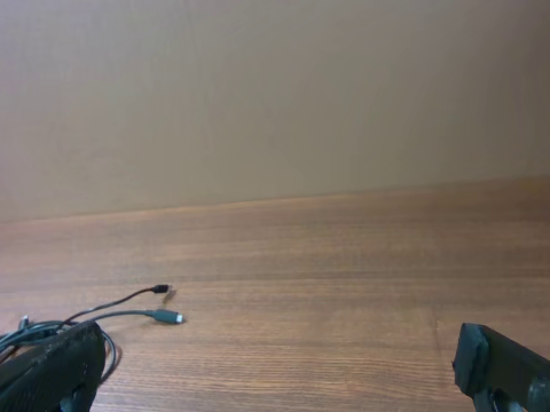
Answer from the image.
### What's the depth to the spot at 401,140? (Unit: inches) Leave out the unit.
22.4

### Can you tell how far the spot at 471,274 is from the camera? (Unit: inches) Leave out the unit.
15.1

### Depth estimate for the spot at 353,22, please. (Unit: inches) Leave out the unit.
19.9

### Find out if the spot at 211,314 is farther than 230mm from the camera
Yes

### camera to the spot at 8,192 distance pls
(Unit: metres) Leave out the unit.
0.751

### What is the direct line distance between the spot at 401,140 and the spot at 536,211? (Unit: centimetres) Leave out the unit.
20.7

